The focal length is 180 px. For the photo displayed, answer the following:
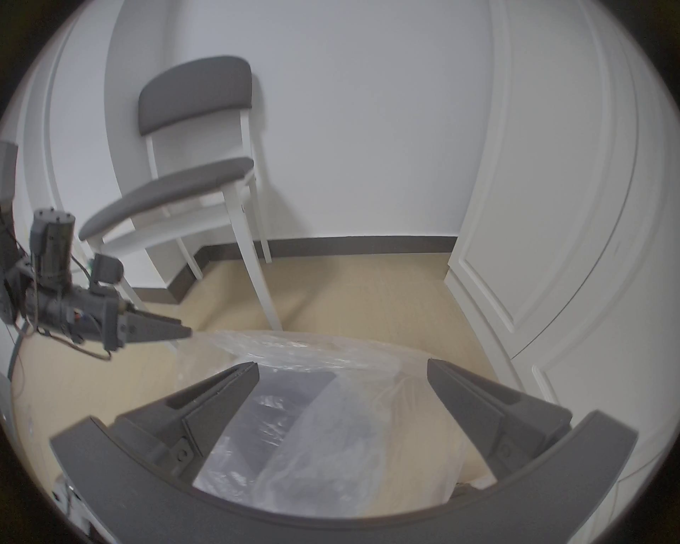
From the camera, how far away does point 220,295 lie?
0.63 m

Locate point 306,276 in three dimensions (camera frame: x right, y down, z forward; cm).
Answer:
(-13.0, 1.2, 71.8)

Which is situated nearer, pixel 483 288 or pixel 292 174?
pixel 483 288

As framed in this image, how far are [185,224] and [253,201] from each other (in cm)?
38.4

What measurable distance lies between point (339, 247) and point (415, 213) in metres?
0.36

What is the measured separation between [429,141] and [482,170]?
0.802 ft

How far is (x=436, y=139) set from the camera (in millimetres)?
531

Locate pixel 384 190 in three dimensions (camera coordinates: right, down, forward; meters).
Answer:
(0.171, -0.318, 0.658)

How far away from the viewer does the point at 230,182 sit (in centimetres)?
24.4

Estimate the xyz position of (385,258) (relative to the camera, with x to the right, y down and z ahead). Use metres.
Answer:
(0.208, -0.064, 0.812)

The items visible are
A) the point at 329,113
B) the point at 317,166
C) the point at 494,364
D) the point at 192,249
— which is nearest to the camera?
the point at 494,364

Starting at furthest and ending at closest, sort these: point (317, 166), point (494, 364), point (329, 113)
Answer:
1. point (317, 166)
2. point (329, 113)
3. point (494, 364)

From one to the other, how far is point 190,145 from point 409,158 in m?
0.81

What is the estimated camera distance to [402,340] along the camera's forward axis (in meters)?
0.50

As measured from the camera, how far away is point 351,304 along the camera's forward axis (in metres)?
0.61

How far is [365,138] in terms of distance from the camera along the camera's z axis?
0.54 m

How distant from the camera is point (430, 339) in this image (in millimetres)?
492

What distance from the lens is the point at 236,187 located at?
260 millimetres

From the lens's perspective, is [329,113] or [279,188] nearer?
[329,113]

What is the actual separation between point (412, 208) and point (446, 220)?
0.19 meters

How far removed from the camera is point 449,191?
2.166 feet

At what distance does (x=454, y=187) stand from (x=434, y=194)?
0.315ft

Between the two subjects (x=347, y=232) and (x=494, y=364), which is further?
(x=347, y=232)
